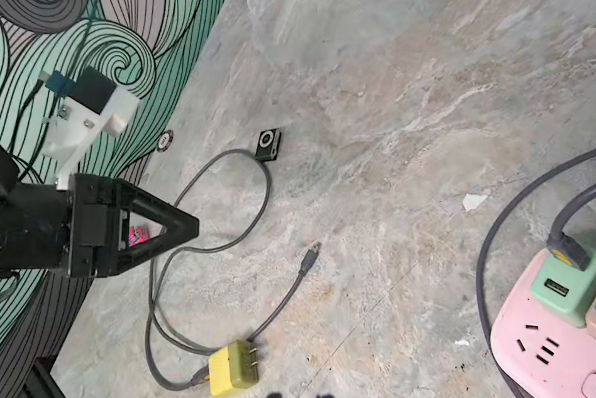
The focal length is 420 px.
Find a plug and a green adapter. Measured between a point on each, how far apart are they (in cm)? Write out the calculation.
Plug: pixel (231, 364), depth ≈ 42.3 cm
Green adapter: pixel (567, 286), depth ≈ 24.6 cm
Offset across the image ≈ 24.9 cm
Depth offset = 42.3 - 24.6 = 17.7 cm
Straight-line distance = sqrt(offset across the image^2 + depth offset^2) = sqrt(24.9^2 + 17.7^2) = 30.5 cm
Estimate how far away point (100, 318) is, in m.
0.63
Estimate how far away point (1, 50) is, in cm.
60.1
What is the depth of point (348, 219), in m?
0.44
